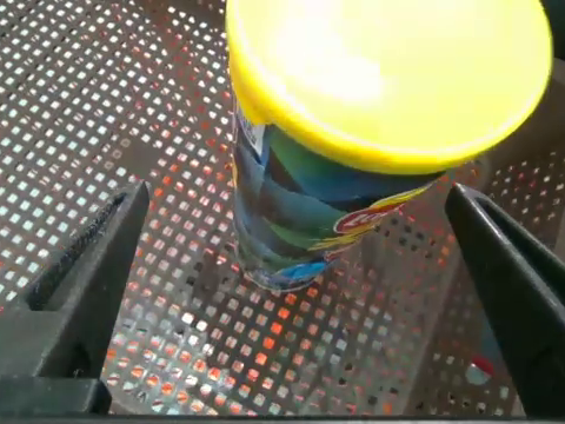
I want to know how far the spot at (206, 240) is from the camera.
26.5 cm
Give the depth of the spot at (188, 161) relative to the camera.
28.2 cm
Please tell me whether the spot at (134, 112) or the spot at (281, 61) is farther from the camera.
the spot at (134, 112)
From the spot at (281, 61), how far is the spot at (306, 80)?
0.6 cm
